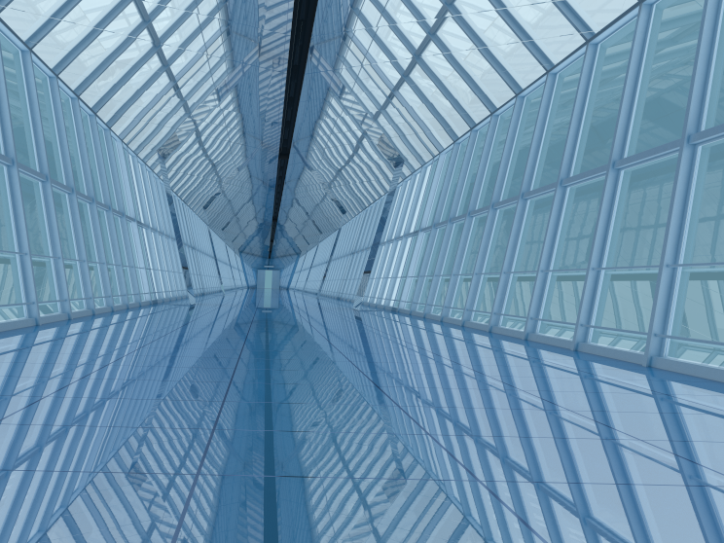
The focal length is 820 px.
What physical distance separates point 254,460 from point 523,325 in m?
25.1

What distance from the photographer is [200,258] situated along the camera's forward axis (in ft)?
143

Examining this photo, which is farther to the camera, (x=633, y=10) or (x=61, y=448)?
(x=633, y=10)

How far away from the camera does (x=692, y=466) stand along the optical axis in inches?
152

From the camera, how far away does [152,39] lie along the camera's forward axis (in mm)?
11492

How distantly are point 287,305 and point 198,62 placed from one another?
1662cm

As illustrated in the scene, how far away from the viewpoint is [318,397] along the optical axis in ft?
18.2

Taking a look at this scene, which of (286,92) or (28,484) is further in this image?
(286,92)

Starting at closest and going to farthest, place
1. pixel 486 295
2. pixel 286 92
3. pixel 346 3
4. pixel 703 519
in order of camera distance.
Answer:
pixel 703 519 → pixel 346 3 → pixel 286 92 → pixel 486 295

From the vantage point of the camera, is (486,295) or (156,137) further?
(486,295)

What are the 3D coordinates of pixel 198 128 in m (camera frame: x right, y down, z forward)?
(-3.73, -3.10, 18.74)

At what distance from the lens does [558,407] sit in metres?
5.56

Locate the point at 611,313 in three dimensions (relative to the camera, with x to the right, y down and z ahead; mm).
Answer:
(8187, 1186, 29633)

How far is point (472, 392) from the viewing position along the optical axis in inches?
241

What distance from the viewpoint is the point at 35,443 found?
3.73 meters

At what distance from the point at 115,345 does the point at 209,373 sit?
8.66 feet

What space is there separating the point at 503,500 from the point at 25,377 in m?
3.96

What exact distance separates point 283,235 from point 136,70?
4396 cm

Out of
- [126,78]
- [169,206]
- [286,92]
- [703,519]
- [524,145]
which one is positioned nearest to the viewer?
[703,519]

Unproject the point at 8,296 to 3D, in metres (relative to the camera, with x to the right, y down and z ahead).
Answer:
(-10.09, 0.72, 24.54)

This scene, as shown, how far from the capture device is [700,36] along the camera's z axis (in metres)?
9.05

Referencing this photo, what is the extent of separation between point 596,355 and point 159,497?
310 inches

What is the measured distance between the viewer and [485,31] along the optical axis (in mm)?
11199
